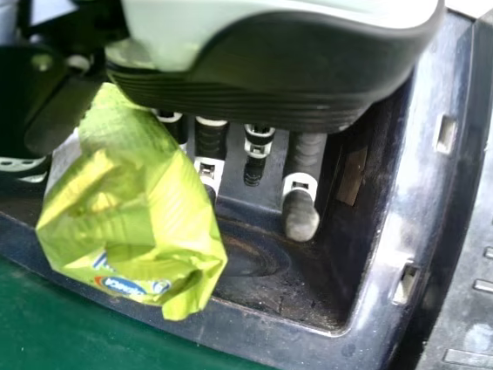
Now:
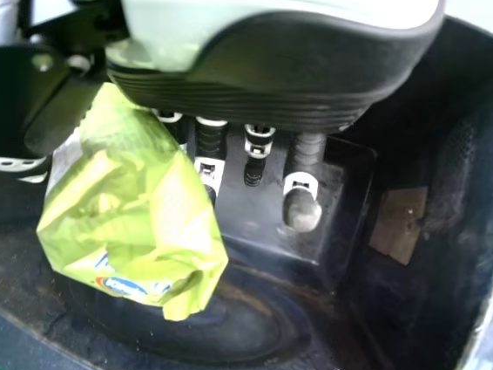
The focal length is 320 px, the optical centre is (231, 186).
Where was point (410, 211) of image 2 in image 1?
[359, 166]
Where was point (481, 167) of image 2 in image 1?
[391, 128]
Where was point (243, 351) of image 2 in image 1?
[233, 269]
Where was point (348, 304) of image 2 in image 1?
[322, 248]
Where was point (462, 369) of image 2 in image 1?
[371, 259]
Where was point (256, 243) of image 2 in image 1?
[248, 202]
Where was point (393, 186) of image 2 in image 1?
[353, 149]
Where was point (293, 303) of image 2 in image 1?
[278, 247]
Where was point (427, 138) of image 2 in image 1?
[372, 110]
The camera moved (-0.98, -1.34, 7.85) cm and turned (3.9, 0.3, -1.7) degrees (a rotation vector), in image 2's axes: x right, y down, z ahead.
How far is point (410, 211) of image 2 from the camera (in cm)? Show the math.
Match in image 1: (359, 166)
Lens distortion: too large to triangulate
Depth by eye ≈ 20.3 cm
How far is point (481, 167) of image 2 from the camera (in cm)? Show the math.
Match in image 1: (391, 128)
Lens distortion: too large to triangulate
Depth by eye ≈ 12.1 cm
